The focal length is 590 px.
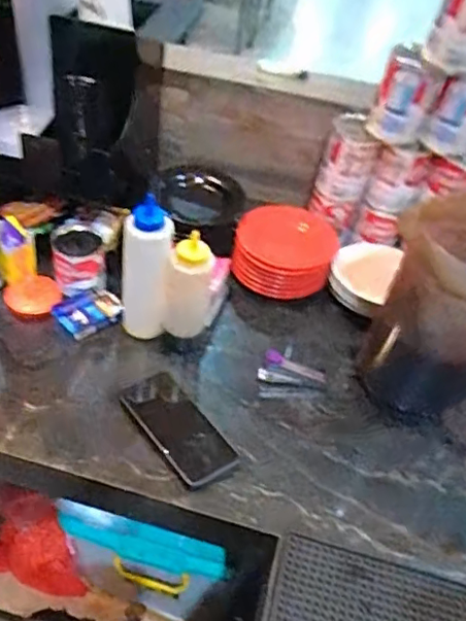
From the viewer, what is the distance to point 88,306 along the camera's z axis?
2.808ft

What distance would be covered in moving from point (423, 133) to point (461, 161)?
0.233 ft

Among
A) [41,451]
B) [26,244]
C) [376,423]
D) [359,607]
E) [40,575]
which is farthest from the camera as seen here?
[40,575]

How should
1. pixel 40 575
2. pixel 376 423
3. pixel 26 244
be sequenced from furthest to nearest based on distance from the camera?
pixel 40 575, pixel 26 244, pixel 376 423

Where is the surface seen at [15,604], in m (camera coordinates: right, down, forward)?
(-0.471, 0.637, 1.160)

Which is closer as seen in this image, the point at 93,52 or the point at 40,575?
the point at 93,52

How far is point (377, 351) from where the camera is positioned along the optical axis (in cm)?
78.9

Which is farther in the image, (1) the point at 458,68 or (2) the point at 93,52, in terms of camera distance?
(2) the point at 93,52

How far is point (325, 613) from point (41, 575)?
31.34 inches

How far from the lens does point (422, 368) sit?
779 millimetres

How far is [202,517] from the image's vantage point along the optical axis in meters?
0.659

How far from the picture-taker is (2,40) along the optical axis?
0.880 m

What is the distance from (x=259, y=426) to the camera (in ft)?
2.468

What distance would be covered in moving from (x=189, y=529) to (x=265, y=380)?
0.235 meters

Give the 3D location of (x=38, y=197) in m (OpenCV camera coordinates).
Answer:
(-0.307, -0.174, 0.939)

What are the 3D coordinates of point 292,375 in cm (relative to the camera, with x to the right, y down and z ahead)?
(7.9, 9.2, 82.5)

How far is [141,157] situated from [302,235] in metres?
0.268

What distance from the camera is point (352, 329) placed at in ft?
2.970

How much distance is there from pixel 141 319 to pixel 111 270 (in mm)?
148

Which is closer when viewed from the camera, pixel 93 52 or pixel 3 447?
pixel 3 447

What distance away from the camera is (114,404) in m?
0.737

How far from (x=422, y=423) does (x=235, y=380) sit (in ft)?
0.814

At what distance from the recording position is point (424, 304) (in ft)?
2.183
